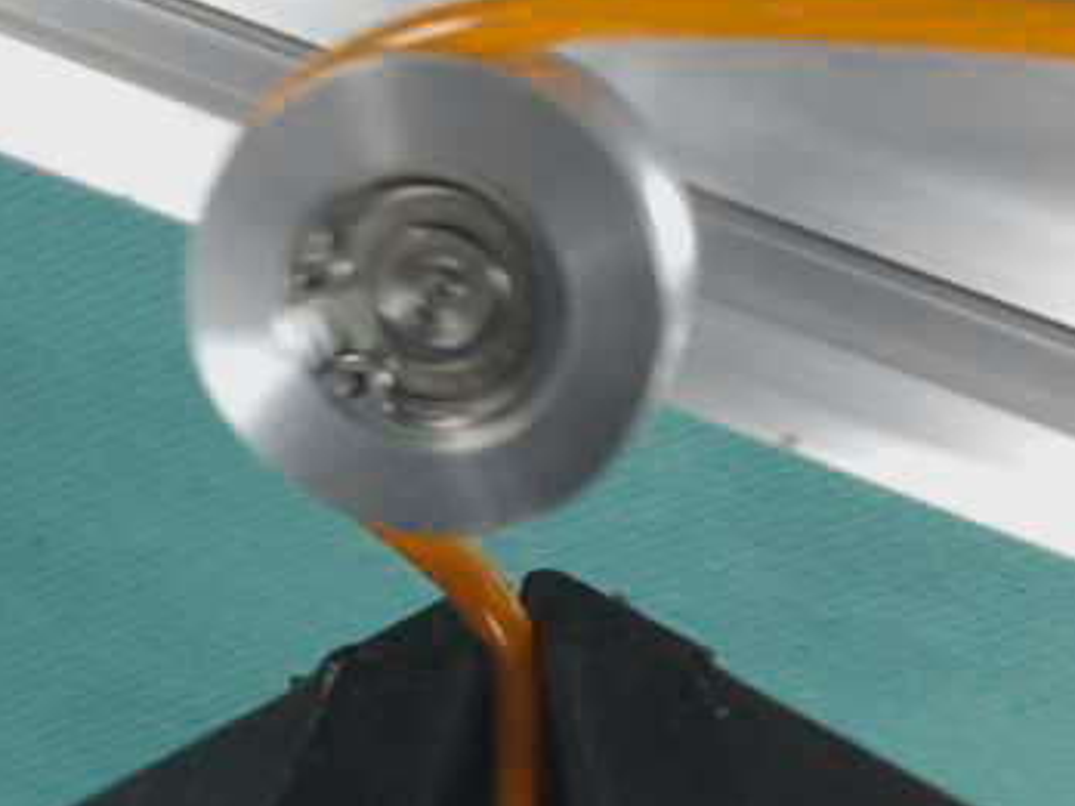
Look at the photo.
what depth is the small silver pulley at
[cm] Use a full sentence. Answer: The distance from the camera to the small silver pulley is 13.8 cm.
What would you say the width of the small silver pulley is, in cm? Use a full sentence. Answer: The small silver pulley measures 3.5 cm across.
